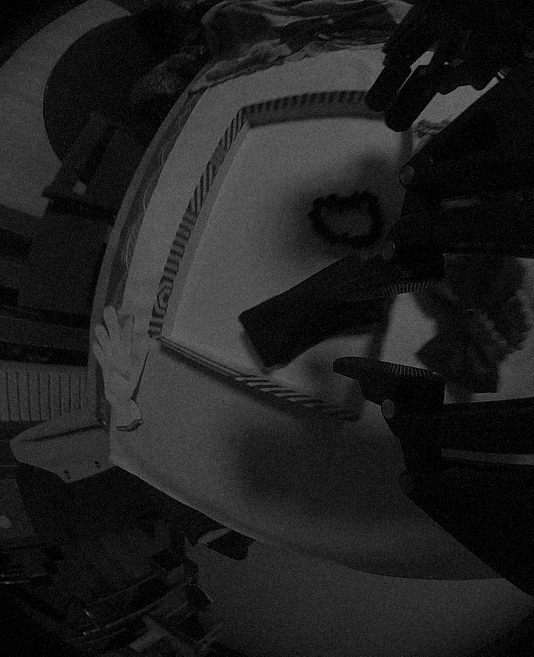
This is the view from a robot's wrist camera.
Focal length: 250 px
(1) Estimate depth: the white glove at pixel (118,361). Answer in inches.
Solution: approximately 12.4 inches
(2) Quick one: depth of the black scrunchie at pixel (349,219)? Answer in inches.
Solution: approximately 8.0 inches
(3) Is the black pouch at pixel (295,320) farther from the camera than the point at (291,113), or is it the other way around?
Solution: the point at (291,113)
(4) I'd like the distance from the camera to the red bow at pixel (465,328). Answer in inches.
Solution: approximately 5.4 inches
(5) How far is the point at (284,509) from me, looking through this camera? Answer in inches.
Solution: approximately 7.8 inches
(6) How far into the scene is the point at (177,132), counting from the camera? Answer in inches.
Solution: approximately 14.8 inches
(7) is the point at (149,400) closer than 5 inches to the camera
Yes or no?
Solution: no
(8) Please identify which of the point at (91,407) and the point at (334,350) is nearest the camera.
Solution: the point at (334,350)
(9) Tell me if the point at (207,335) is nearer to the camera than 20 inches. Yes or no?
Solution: yes
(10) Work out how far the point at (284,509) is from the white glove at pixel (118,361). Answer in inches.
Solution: approximately 11.6 inches
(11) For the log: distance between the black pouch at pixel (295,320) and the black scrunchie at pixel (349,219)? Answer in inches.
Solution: approximately 4.2 inches
